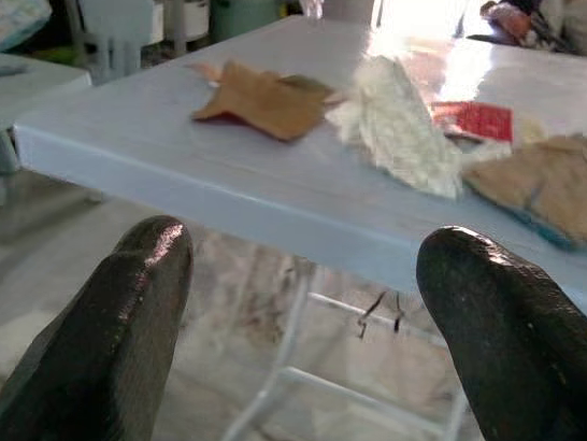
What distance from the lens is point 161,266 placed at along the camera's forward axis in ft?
0.259

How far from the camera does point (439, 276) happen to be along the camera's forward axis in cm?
9.7

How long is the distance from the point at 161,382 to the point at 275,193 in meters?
0.256

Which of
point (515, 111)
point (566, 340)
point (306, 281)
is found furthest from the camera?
point (306, 281)

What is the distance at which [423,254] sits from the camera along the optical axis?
0.104 m

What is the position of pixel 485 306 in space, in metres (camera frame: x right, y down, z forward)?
(0.034, 0.015, 0.080)

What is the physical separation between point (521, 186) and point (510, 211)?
0.067 ft

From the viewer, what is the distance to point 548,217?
31.5cm

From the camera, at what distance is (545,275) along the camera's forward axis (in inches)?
3.00

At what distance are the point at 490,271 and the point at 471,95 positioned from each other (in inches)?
23.07

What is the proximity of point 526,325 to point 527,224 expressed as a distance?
0.295 m

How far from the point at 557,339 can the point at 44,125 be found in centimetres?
42.5

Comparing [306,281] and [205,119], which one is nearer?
[205,119]

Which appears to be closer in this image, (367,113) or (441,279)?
(441,279)

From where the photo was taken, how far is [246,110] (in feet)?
1.394

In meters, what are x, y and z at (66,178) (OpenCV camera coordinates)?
(-0.200, -0.037, 0.375)

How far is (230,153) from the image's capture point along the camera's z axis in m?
0.378

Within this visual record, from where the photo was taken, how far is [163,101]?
456 mm

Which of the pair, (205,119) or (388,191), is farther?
(205,119)

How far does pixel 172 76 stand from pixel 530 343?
0.526 meters

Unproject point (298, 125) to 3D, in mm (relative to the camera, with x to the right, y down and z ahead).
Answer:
(4, -92, 417)

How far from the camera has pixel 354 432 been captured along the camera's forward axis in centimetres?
96.5

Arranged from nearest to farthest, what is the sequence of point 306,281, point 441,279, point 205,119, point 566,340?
point 566,340 < point 441,279 < point 205,119 < point 306,281
